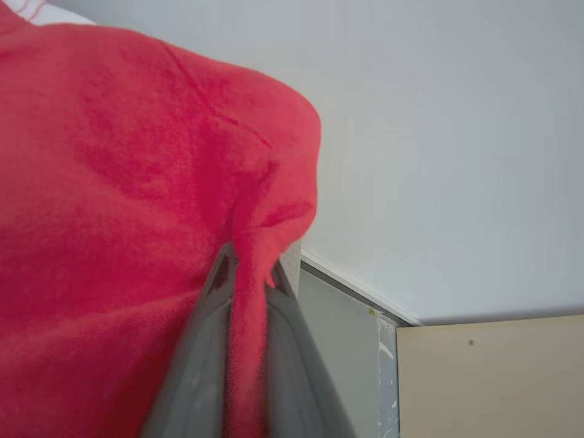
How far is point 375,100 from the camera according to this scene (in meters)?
0.37

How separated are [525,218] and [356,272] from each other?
0.964ft

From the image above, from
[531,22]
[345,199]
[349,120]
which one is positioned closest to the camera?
[531,22]

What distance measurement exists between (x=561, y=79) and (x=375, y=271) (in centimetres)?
40.3

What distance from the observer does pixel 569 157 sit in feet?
1.33

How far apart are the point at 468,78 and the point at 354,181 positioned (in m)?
0.18

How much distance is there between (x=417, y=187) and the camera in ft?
1.54

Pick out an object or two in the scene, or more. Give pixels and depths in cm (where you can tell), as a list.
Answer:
- white wall (475, 152): 41.5 cm
- beige panel (524, 376)
- red garment (50, 213)

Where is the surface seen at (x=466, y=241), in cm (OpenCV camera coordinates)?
(29.7, 3.9, 54.0)

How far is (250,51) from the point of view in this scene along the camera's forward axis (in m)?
0.33

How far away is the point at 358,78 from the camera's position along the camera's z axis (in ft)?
1.16

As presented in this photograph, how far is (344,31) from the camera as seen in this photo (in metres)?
0.32

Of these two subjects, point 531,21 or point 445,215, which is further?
point 445,215

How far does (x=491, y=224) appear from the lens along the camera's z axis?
1.674ft

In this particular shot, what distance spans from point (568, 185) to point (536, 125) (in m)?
0.11

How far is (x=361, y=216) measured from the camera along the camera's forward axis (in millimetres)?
531

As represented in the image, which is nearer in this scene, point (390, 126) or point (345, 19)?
point (345, 19)

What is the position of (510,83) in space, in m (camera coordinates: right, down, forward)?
(0.230, -0.143, 0.344)
